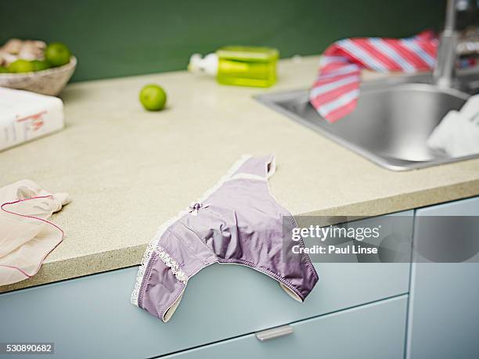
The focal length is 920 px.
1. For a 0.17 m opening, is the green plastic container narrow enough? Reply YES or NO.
YES
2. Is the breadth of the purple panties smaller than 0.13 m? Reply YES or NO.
NO
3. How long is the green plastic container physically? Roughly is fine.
0.2 m
